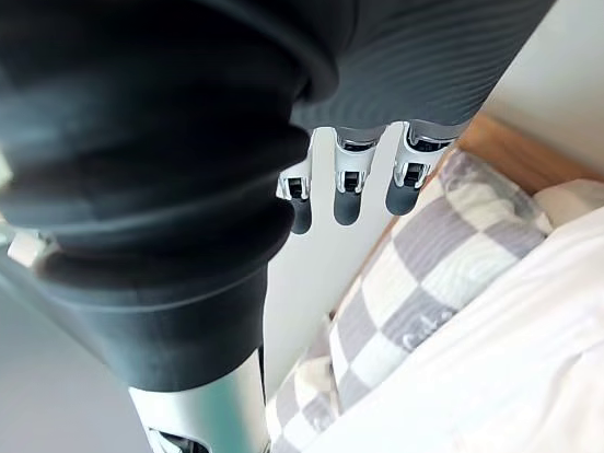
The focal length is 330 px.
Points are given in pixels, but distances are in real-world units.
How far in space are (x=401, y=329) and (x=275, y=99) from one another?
1.892 feet

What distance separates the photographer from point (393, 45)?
6.4 centimetres

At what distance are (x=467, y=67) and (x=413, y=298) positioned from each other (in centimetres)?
52.4

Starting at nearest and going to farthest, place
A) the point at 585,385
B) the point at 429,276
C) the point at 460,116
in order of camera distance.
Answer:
the point at 460,116 → the point at 585,385 → the point at 429,276

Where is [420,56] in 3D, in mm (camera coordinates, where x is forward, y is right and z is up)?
(68, 24, 34)

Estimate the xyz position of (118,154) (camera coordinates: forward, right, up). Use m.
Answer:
(0.046, -0.025, 0.010)

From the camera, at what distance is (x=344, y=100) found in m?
0.083

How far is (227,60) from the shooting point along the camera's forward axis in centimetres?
4.9

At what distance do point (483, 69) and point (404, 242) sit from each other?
560 millimetres

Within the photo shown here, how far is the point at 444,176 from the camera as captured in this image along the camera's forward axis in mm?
586

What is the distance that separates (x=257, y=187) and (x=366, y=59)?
0.035 meters

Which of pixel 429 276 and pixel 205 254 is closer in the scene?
pixel 205 254

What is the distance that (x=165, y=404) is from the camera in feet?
0.220

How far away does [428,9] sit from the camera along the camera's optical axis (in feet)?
0.191

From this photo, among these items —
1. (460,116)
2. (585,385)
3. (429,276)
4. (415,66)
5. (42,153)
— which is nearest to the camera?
(42,153)

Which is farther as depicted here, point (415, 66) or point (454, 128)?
point (454, 128)

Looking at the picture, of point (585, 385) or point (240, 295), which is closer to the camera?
point (240, 295)

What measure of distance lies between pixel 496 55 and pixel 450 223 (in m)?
0.498

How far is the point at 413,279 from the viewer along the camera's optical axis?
0.560 metres

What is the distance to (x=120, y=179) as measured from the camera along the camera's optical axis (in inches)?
1.85

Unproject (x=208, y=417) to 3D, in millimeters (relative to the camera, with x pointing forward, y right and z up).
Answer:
(69, -20, -40)

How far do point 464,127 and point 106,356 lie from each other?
0.387 ft

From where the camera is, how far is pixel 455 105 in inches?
3.49
